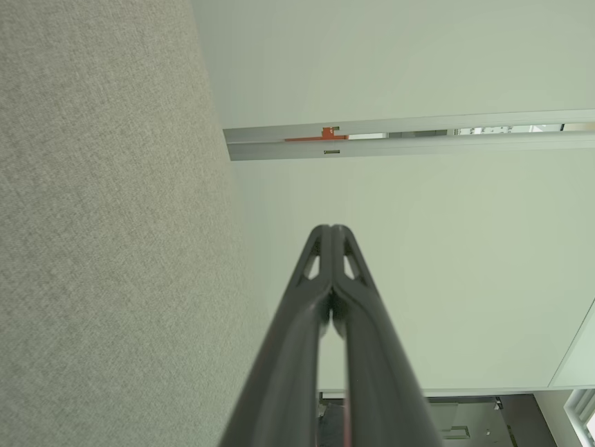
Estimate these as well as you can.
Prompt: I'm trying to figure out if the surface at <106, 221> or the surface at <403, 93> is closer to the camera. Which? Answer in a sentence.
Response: Out of the surface at <106, 221> and the surface at <403, 93>, closest to the camera is the surface at <106, 221>.

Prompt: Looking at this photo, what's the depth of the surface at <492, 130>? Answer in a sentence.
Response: The camera sees the surface at <492, 130> at a depth of 26.5 inches.

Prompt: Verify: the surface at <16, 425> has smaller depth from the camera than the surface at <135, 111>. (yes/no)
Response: yes

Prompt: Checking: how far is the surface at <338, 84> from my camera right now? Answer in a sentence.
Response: Along the camera's viewing axis, the surface at <338, 84> is 26.0 inches out.

